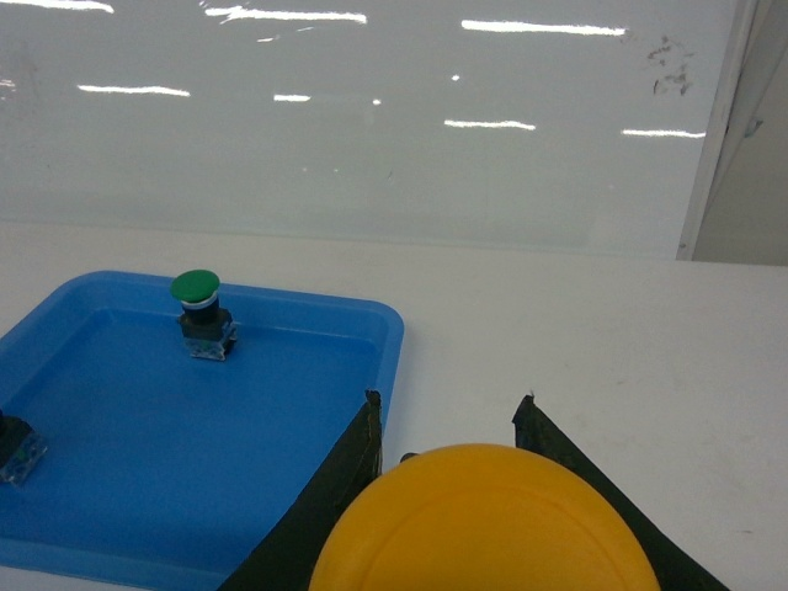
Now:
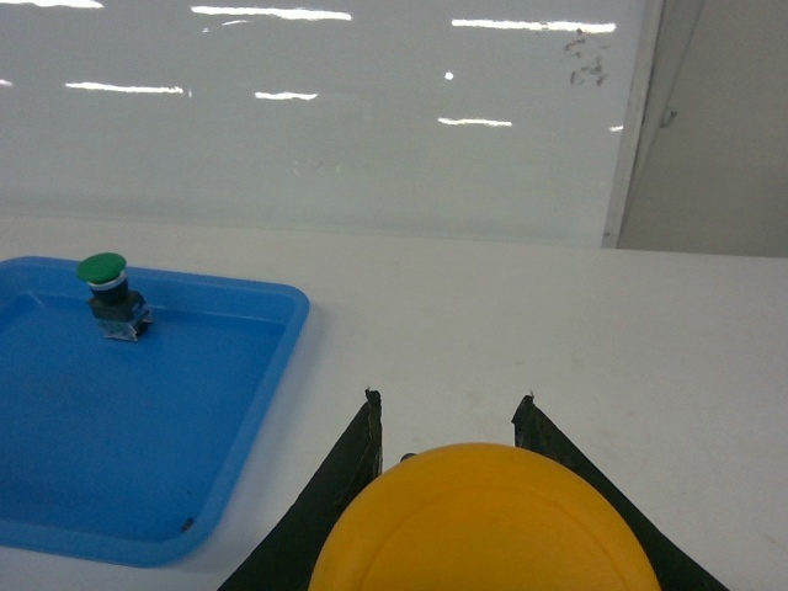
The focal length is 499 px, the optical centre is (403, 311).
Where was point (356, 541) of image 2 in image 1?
on the gripper
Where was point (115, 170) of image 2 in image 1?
[177, 180]
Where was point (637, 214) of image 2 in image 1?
[712, 226]
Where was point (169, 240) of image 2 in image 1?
[236, 253]
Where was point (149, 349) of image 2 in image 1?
[237, 368]
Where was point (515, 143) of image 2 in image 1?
[592, 153]
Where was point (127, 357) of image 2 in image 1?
[217, 378]
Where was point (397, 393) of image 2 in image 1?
[498, 415]
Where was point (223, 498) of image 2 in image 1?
hidden
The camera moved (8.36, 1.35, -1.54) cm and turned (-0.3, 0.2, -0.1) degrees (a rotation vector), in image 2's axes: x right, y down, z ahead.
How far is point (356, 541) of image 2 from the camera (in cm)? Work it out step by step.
Match in image 1: it moves with the camera, so can't triangulate
Depth ~ 6.5 cm
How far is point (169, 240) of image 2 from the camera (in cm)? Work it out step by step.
Match in image 1: (236, 253)
Lens distortion: small
Without the rotation = (236, 253) rotated by (0.3, -0.2, 0.1) degrees = (234, 250)
Shift in x = 234 - 169 = 65 px
Pixels from centre = 234 - 403 = -169 px
Depth = (focal length * move right - pixels from centre * move ahead) / shift = (499 * 8.36 - (-169) * (-1.54)) / 65 = (4171.64 - 260.26) / 65 = 3911.38 / 65 = 60.2 cm
